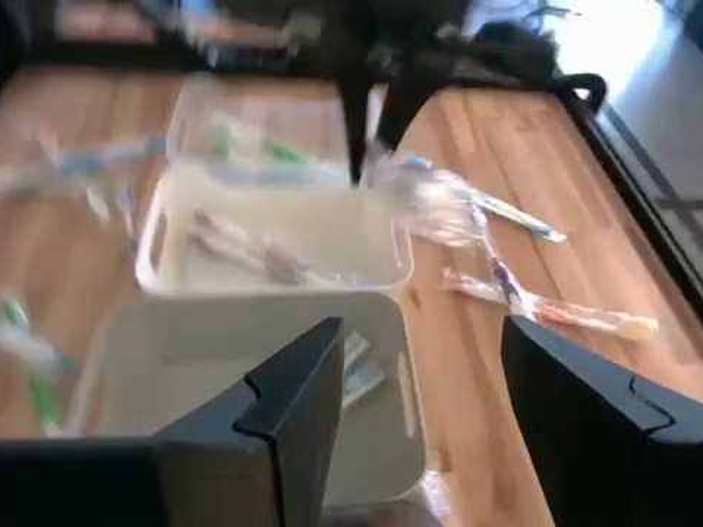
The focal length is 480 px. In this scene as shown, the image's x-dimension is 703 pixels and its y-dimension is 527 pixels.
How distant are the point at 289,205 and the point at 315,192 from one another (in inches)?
1.07

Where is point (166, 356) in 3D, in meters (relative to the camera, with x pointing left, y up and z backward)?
(0.134, -0.068, -0.360)

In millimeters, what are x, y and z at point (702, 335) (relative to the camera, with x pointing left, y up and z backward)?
(-330, -68, -423)

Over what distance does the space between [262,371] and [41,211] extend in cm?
49.1

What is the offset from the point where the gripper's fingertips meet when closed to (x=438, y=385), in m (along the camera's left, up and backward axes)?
(-0.051, -0.081, -0.274)

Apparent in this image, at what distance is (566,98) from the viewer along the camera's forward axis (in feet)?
2.198

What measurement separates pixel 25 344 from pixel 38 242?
113 millimetres

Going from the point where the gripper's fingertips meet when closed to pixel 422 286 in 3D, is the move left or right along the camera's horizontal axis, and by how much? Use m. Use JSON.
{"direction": "right", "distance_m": 0.048}

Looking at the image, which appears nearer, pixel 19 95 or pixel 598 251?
pixel 598 251

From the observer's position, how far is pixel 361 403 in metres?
0.348

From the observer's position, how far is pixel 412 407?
0.328m

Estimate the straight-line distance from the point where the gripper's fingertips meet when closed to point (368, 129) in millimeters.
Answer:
197

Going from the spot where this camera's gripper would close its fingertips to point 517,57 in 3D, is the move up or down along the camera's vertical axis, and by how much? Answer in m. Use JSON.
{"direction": "up", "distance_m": 0.130}

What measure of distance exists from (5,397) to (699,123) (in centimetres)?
291.3

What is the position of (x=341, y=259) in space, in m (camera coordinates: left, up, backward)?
(0.008, 0.004, -0.446)

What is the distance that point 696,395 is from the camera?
0.384 meters

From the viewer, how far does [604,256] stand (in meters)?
0.482

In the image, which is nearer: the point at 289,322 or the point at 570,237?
the point at 289,322

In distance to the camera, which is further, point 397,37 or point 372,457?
point 372,457

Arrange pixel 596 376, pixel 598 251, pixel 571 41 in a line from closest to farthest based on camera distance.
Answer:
pixel 596 376
pixel 598 251
pixel 571 41

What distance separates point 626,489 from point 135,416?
0.342 m

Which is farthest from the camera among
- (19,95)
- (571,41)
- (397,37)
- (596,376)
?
(571,41)

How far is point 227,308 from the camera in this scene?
13.16 inches

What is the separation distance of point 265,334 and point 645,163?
2.226 m

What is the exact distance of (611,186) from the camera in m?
0.558

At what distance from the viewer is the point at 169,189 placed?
408 mm

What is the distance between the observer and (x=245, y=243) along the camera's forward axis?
1.353ft
